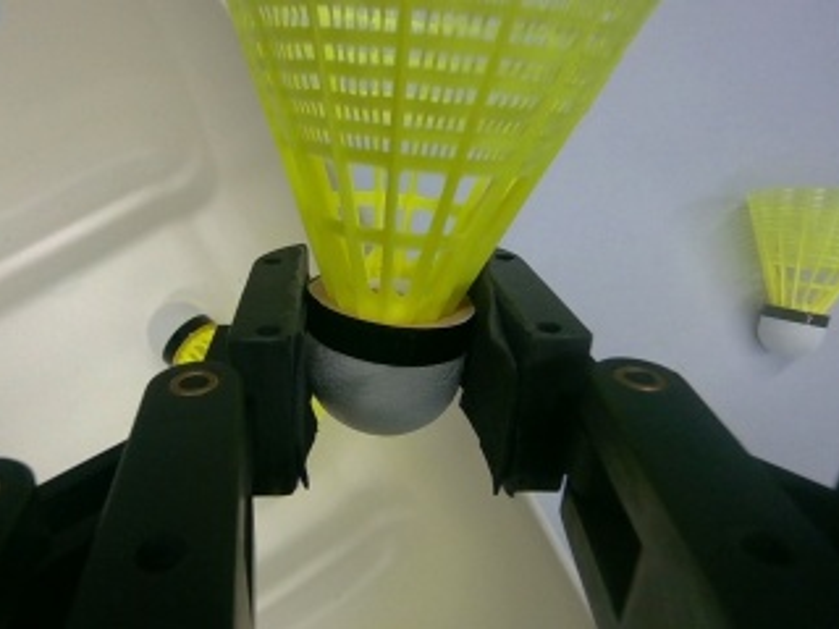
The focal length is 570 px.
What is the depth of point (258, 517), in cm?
25.1
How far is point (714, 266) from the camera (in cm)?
30.1
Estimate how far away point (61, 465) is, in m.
0.245
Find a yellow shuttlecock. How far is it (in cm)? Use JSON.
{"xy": [824, 229], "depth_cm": 25.9}
